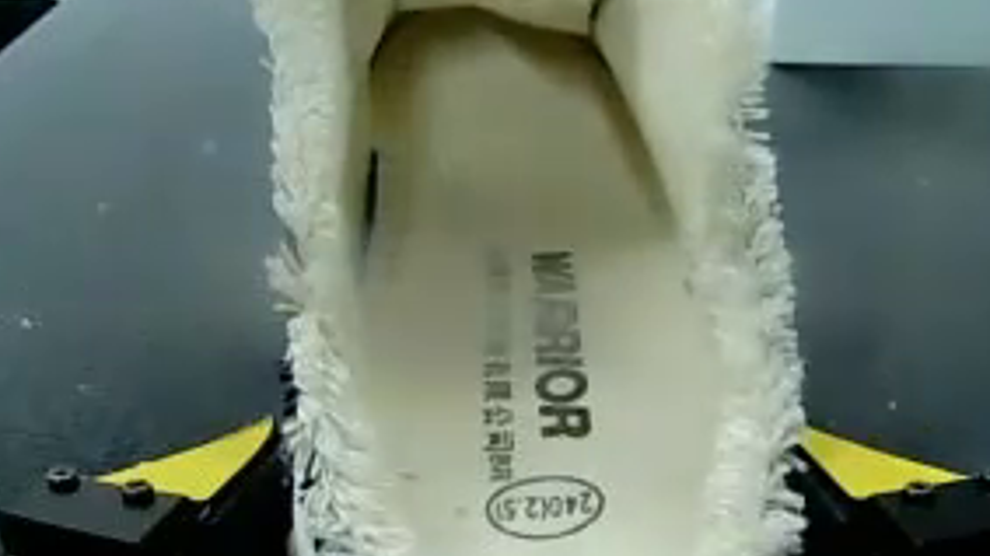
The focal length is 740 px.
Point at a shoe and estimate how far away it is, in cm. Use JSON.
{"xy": [536, 257], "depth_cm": 14.9}
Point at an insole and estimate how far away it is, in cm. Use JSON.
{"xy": [543, 396], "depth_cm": 12.2}
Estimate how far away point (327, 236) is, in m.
0.098
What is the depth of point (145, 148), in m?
0.229
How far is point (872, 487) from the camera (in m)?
0.080
